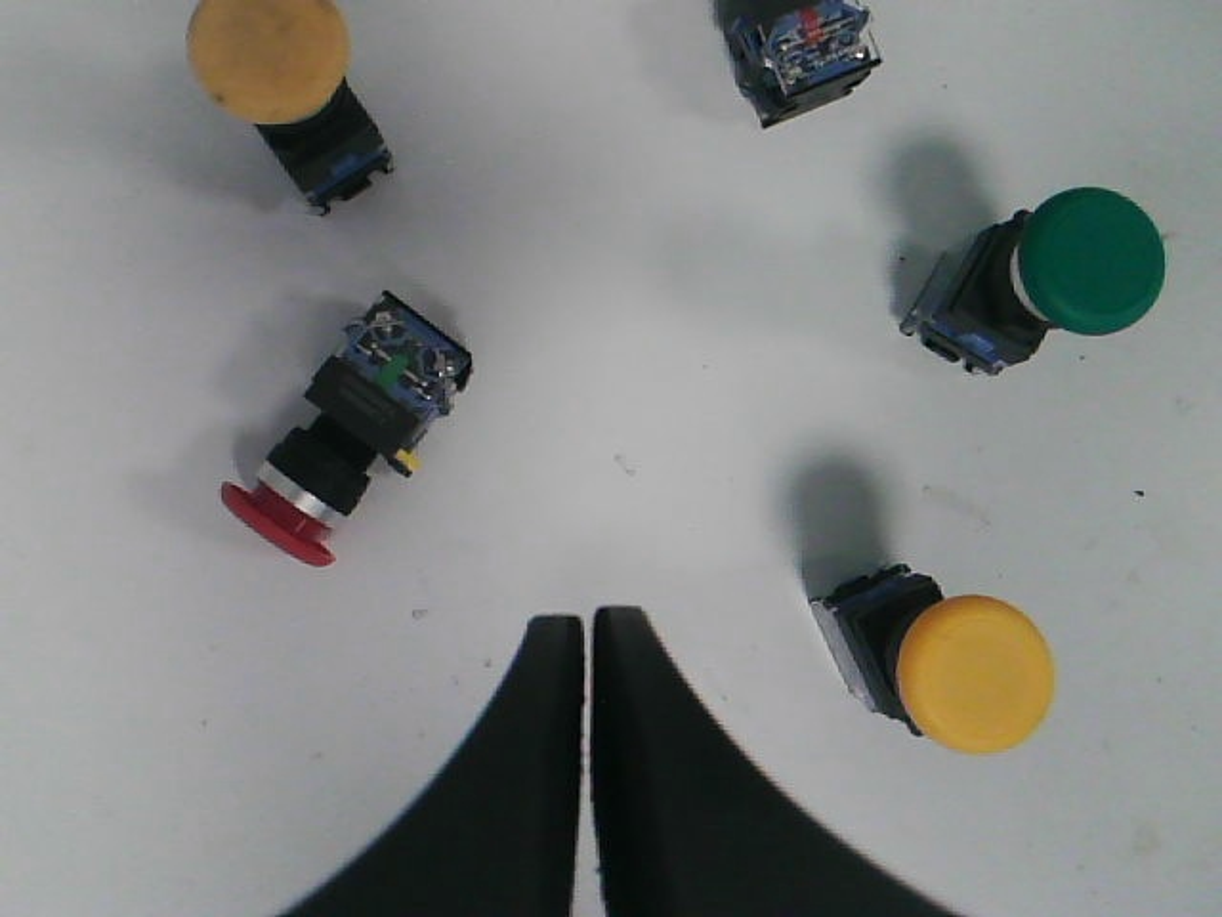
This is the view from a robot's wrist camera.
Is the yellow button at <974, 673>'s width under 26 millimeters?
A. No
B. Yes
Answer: A.
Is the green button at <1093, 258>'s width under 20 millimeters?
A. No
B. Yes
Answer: A.
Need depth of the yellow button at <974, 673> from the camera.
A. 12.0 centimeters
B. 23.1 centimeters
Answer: B.
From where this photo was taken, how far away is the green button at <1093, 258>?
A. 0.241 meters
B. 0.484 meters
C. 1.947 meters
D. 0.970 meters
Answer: A.
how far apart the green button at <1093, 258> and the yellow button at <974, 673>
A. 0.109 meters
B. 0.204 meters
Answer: A.
